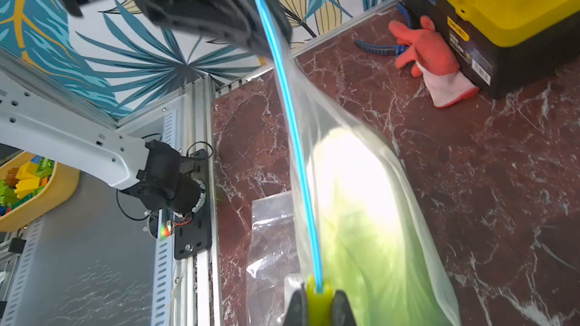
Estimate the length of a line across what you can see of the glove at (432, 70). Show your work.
Real span: about 18.2 cm
Opposite edges: (398, 21), (455, 103)
Apparent span = sqrt((455 - 398)^2 + (103 - 21)^2) = 100 px
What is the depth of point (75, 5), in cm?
13.4
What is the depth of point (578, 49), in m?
0.415
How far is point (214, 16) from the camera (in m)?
0.134
